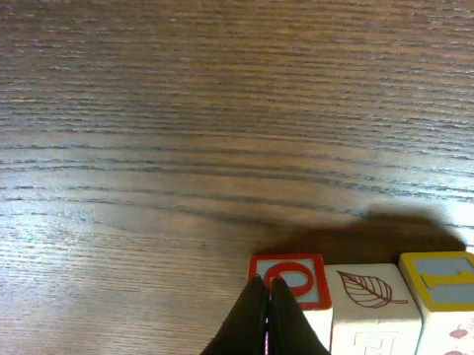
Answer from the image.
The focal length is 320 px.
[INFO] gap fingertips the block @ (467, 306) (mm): 71
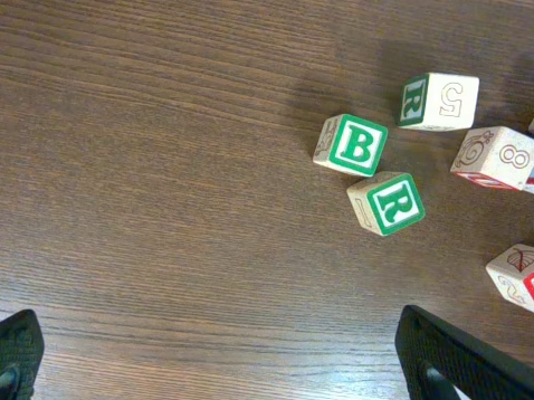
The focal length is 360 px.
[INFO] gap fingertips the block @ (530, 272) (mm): 238
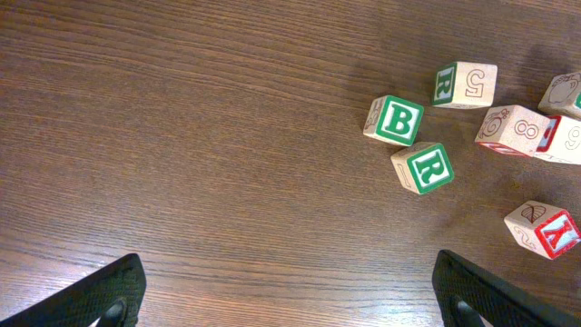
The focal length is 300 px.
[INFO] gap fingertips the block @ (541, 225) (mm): 234
